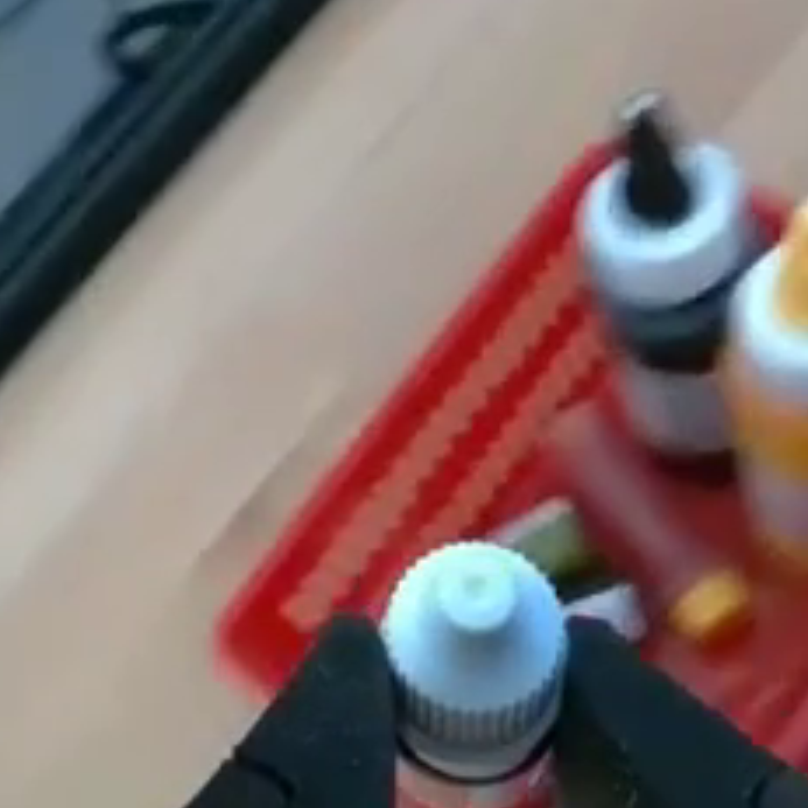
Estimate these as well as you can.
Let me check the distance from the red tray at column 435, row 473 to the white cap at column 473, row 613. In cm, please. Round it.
19 cm

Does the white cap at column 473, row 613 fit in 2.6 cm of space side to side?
yes

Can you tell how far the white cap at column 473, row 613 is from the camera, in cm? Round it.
9 cm

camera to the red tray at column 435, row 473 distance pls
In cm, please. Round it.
27 cm

